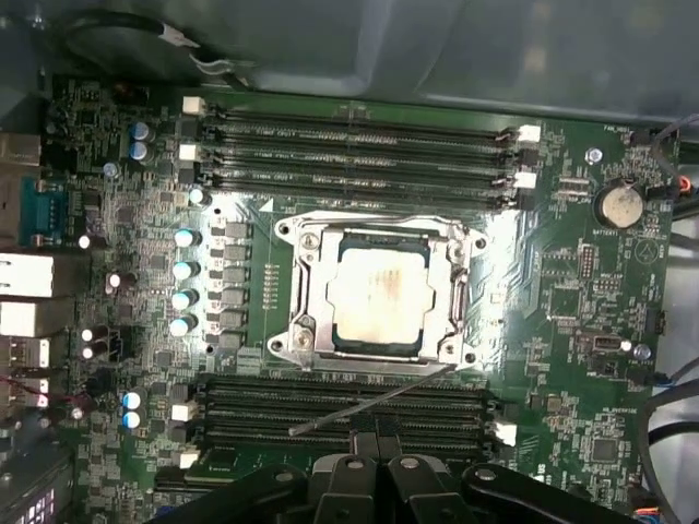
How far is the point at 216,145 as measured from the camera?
198 mm

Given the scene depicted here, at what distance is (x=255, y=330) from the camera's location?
210mm

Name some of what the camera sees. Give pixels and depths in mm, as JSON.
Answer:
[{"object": "socket", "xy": [377, 288], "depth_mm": 203}]

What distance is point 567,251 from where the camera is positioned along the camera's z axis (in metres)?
0.214

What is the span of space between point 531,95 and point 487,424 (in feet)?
0.498

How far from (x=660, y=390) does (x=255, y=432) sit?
207 millimetres

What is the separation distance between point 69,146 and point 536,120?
0.726 ft

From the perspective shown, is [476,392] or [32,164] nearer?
[32,164]

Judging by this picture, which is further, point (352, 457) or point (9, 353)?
point (9, 353)

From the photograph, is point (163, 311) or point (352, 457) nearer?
point (352, 457)

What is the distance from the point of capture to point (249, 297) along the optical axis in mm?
209

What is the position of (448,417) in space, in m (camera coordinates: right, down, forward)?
(0.049, 0.074, 0.213)

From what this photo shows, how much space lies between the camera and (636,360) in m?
0.218

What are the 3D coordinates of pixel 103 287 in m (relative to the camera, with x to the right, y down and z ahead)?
(-0.118, 0.010, 0.206)

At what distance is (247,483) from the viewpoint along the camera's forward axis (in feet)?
0.342

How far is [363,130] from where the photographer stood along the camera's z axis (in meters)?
0.204

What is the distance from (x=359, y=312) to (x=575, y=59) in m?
0.132

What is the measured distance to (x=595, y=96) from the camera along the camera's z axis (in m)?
0.185
